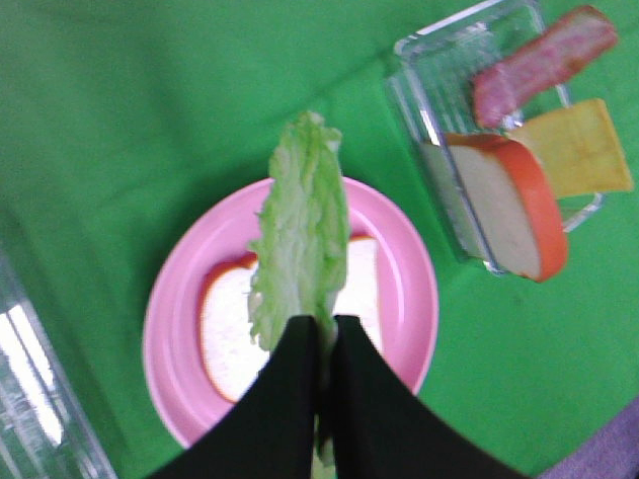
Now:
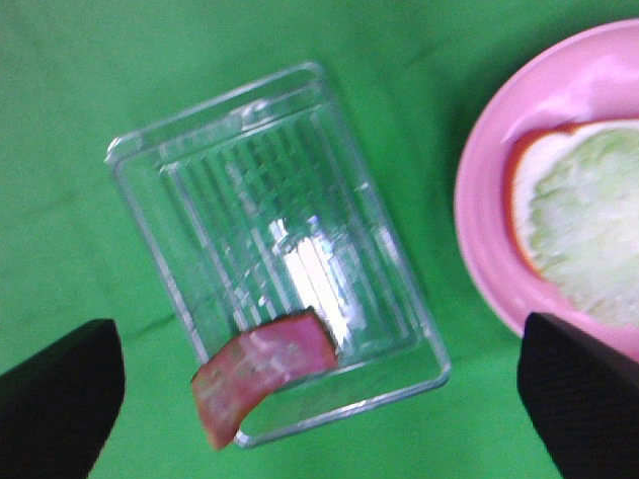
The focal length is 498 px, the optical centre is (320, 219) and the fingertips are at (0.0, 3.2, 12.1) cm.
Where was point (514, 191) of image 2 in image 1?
[204, 324]
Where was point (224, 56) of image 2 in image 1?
out of view
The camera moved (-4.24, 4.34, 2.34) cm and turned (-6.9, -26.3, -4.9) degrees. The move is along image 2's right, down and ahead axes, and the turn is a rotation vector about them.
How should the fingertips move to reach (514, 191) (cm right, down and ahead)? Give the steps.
Match in image 1: (204, 324)
Lens distortion: small
With the camera's turn undone = (204, 324) rotated by (6.9, 26.3, 4.9) degrees = (431, 261)
Disparity in x = 431 - 514 = -83 px
Pixels from centre = 431 - 320 = 111 px
Depth = (focal length × move right - pixels from centre × move ahead) / disparity = (498 × (-4.24) - 111 × 2.34) / (-83) = (-2111.52 - 259.74) / (-83) = -2371.26 / (-83) = 28.6 cm
Right of the camera = (x - centre x) × depth / focal length = (514 - 320) × 28.6 / 498 = 11.1 cm
Down from the camera = (y - centre y) × depth / focal length = (191 - 219) × 28.6 / 498 = -1.6 cm
From the fingertips = (right, down, depth) - fingertips = (11.1, -1.6, 28.6) - (0.0, 3.2, 12.1) = (11.1, -4.8, 16.5) cm
Between the fingers? no
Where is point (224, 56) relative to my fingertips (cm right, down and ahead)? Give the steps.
Match in image 1: out of view, so can't triangulate
Estimated depth ≈ 31.9 cm
Right of the camera = (x - centre x) × depth / focal length = (224 - 320) × 31.9 / 498 = -6.1 cm
Down from the camera = (y - centre y) × depth / focal length = (56 - 219) × 31.9 / 498 = -10.4 cm
From the fingertips = (right, down, depth) - fingertips = (-6.1, -10.4, 31.9) - (0.0, 3.2, 12.1) = (-6.1, -13.6, 19.8) cm
Between the fingers? no
